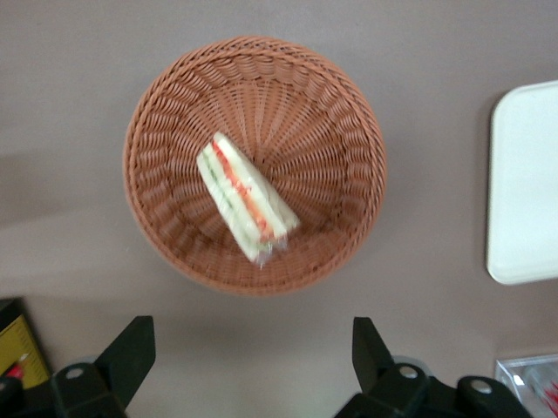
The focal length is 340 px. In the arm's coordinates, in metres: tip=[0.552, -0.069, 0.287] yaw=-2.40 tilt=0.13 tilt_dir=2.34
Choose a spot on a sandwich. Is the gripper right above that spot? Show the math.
Sandwich: pixel (244, 197)
Spot straight below the gripper: (266, 216)
Gap right in the picture ≈ -0.023 m
Gap up in the picture ≈ 0.013 m
Picture right, in the arm's axes = (cos(yaw), sin(yaw)) = (cos(-2.40), sin(-2.40)) = (-0.737, -0.675)
Picture up, in the arm's axes = (-sin(yaw), cos(yaw)) = (0.675, -0.737)
Move = gap right · picture right + gap up · picture up = -0.023 · (-0.737, -0.675) + 0.013 · (0.675, -0.737) = (0.026, 0.006) m
Goal = tip + move = (0.552, -0.069) + (0.026, 0.006) = (0.578, -0.063) m
Length of the move = √(0.026² + 0.006²) = 0.027 m
Lined up (within 0.02 m)? 0.027 ≥ 0.02, so no
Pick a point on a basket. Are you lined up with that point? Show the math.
Basket: pixel (157, 226)
Spot straight below the gripper: (266, 216)
Gap right in the picture ≈ -0.132 m
Gap up in the picture ≈ -0.033 m
Picture right, in the arm's axes = (cos(yaw), sin(yaw)) = (cos(-2.40), sin(-2.40)) = (-0.737, -0.675)
Picture up, in the arm's axes = (-sin(yaw), cos(yaw)) = (0.675, -0.737)
Move = gap right · picture right + gap up · picture up = -0.132 · (-0.737, -0.675) + (-0.033) · (0.675, -0.737) = (0.075, 0.113) m
Goal = tip + move = (0.552, -0.069) + (0.075, 0.113) = (0.627, 0.044) m
Length of the move = √(0.075² + 0.113²) = 0.136 m
Lined up (within 0.02 m)? 0.136 ≥ 0.02, so no
